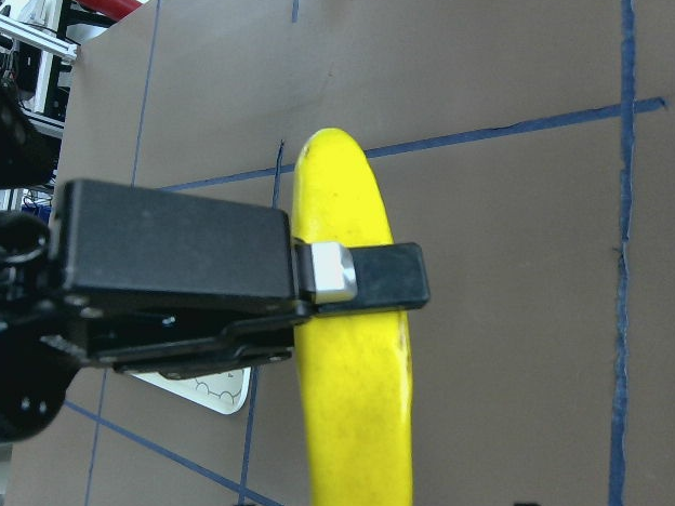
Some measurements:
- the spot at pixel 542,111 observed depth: 42.6 cm
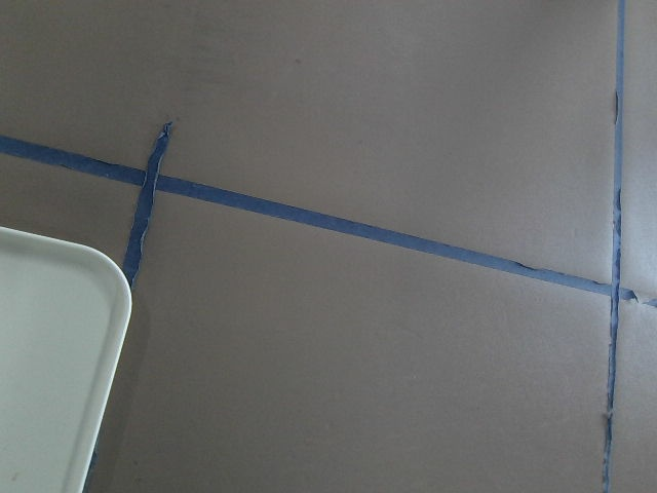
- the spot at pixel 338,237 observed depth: 33.7 cm
